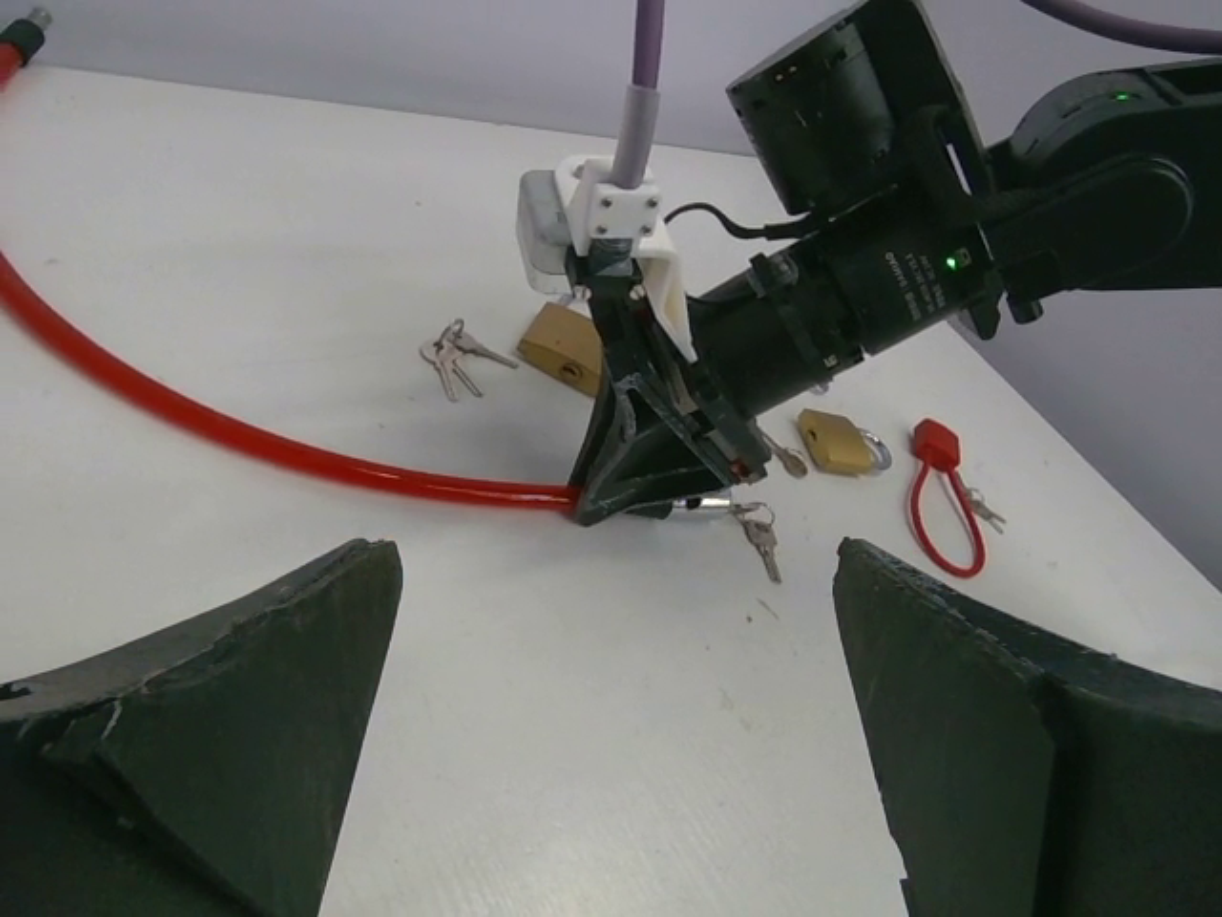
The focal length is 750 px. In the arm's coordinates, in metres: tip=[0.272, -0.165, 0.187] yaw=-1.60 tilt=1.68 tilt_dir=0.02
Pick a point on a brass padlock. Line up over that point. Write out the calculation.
Brass padlock: pixel (837, 447)
Going straight down, the gripper lands at: (413, 841)
Error right in the picture ≈ 0.226 m
Error up in the picture ≈ 0.280 m
Picture right, in the arm's axes = (cos(yaw), sin(yaw)) = (cos(-1.60), sin(-1.60)) = (-0.029, -1.000)
Picture up, in the arm's axes = (-sin(yaw), cos(yaw)) = (1.000, -0.029)
Move = error right × picture right + error up × picture up = 0.226 × (-0.029, -1.000) + 0.280 × (1.000, -0.029) = (0.273, -0.234) m
New position = tip + move = (0.272, -0.165) + (0.273, -0.234) = (0.545, -0.399) m
Distance to move = √(0.273² + (-0.234)²) = 0.360 m
Lined up before the move (within 0.02 m)? 0.360 ≥ 0.02, so no
